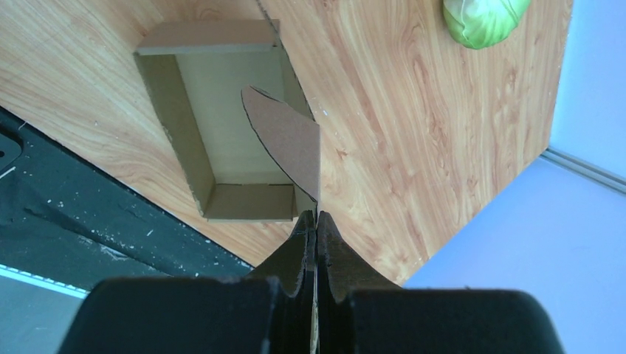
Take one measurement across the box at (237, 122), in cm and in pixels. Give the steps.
Actual span: about 19.7 cm
Endpoints: (198, 21), (276, 220)
Span in the image = sqrt((276 - 198)^2 + (220 - 21)^2) = 214 px
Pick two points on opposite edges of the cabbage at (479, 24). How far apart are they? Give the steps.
Actual span: about 7.8 cm
Endpoints: (447, 24), (517, 24)
Span in the image = 517 - 447 = 70 px
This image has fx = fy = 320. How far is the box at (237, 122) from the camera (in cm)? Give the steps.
Depth = focal length * actual span / span in the image = 320 * 19.7 / 214 = 29.5 cm
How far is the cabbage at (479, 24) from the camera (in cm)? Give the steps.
Depth = focal length * actual span / span in the image = 320 * 7.8 / 70 = 35.7 cm
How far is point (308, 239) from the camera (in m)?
0.11
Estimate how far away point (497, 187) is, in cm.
81.5
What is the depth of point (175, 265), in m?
0.39
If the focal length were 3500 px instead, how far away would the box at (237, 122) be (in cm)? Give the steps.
Depth = focal length * actual span / span in the image = 3500 * 19.7 / 214 = 322.2 cm
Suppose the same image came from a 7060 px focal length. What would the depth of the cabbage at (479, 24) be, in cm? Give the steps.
Depth = focal length * actual span / span in the image = 7060 * 7.8 / 70 = 786.7 cm
